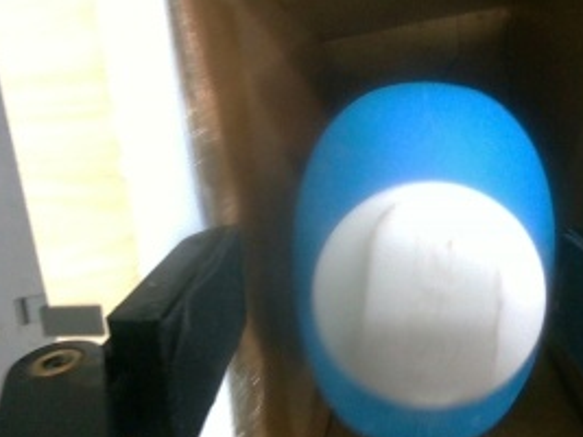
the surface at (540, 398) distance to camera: 14.7 cm
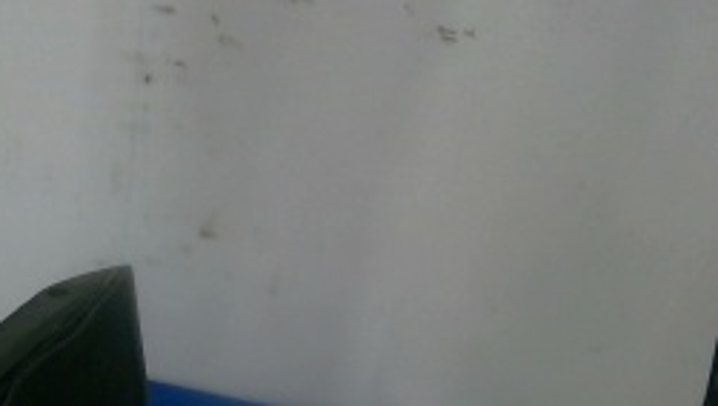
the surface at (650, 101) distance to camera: 27.6 cm
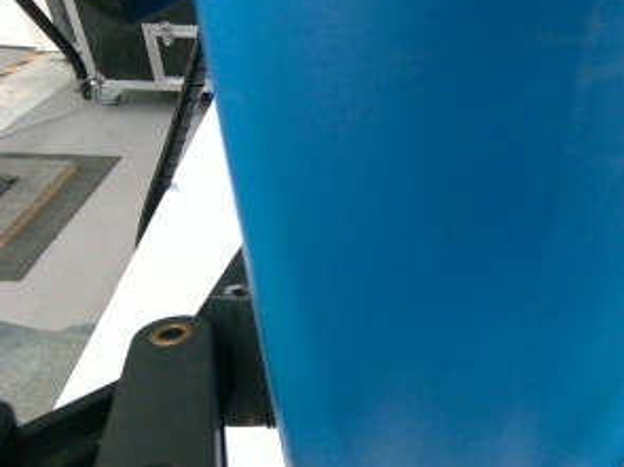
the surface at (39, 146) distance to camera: 179.9 cm
